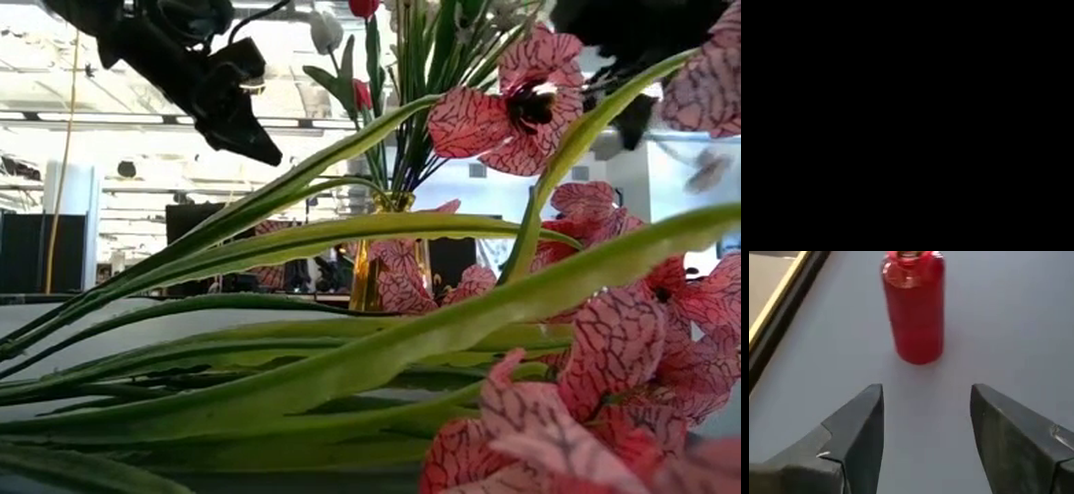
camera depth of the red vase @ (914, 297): 249 millimeters
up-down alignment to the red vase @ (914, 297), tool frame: Up 5 millimeters
